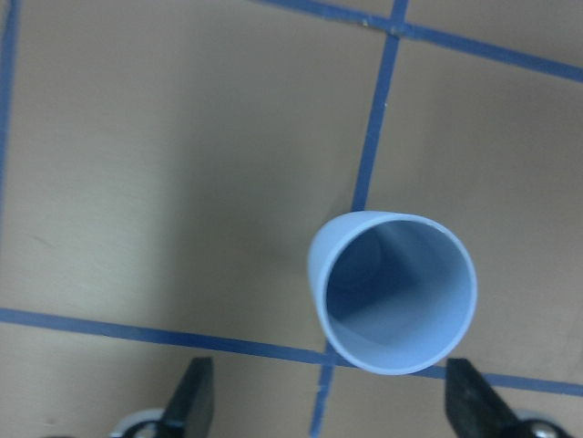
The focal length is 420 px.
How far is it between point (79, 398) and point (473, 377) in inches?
11.44

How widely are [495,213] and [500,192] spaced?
17 mm

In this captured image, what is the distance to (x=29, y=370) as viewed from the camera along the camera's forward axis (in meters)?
0.303

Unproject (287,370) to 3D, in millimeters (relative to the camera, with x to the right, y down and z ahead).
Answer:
(-6, 116, 322)

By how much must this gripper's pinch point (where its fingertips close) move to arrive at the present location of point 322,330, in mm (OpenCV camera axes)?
(8, 27, 162)

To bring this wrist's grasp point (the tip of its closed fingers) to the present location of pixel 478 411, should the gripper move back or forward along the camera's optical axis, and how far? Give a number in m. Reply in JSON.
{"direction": "back", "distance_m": 0.038}

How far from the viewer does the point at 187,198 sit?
0.988ft

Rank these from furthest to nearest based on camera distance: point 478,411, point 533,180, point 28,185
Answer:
point 533,180 > point 28,185 > point 478,411

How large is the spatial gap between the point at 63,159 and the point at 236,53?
140 mm

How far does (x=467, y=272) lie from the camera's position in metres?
0.230

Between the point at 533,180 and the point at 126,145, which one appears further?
the point at 533,180

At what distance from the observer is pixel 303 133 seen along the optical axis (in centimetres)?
30.4

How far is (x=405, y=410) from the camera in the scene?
336 mm

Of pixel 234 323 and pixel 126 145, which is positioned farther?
pixel 234 323

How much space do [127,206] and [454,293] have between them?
8.75 inches

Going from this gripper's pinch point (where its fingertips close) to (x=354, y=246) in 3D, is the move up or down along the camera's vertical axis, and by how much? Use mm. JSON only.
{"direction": "up", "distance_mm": 37}

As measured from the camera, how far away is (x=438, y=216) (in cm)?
32.1

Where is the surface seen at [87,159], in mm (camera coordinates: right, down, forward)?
(-144, -41, 292)

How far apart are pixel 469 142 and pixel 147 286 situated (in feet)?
0.856

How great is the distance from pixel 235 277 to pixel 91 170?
0.126m

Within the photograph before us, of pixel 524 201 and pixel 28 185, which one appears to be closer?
pixel 28 185

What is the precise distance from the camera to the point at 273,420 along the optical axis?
32.6 centimetres

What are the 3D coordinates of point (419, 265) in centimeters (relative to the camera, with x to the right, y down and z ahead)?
(7.9, 3.0, 27.0)

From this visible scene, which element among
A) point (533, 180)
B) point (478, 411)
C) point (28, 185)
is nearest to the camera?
point (478, 411)

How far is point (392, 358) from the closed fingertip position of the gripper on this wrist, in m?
0.079

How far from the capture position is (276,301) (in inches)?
12.44

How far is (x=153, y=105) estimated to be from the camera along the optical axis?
0.292 meters
